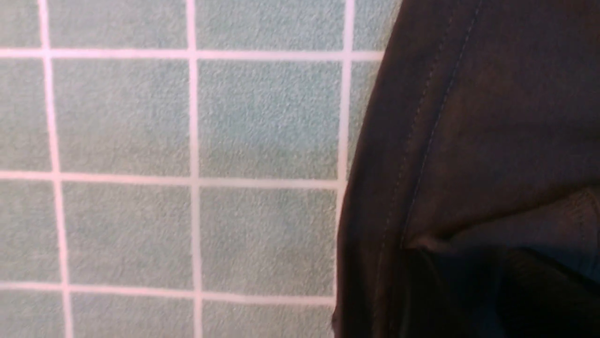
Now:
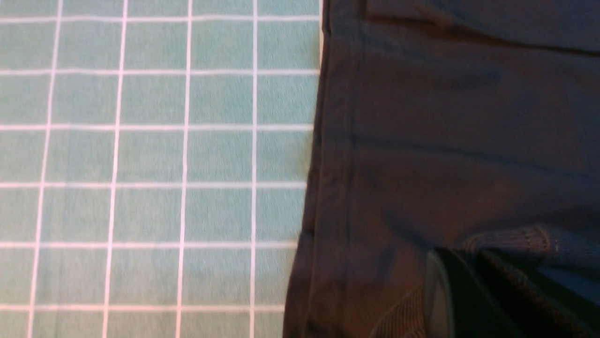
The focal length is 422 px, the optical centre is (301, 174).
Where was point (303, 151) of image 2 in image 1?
out of view
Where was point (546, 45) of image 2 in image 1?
out of view
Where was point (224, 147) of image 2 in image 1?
out of view
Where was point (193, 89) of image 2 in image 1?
out of view
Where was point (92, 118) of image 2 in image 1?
out of view
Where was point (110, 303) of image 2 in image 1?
out of view
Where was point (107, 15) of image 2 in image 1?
out of view
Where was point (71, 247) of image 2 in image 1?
out of view
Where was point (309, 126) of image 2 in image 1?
out of view
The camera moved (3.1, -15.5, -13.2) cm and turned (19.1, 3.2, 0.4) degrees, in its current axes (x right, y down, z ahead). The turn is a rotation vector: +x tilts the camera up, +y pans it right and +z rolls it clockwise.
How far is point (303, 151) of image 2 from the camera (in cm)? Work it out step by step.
In image 1: out of view, so can't triangulate
Depth by eye ~ 28.8 cm
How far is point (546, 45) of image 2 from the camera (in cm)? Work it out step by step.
In image 1: out of view, so can't triangulate
Depth by eye ~ 27.8 cm
